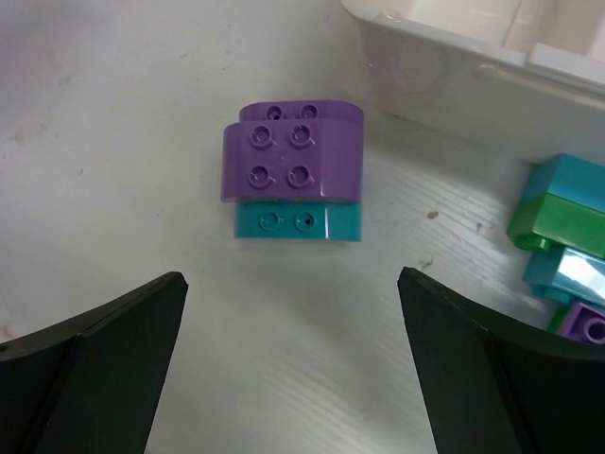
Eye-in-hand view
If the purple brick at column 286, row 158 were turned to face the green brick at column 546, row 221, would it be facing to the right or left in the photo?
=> right
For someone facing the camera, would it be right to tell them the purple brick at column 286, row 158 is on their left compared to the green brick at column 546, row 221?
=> no
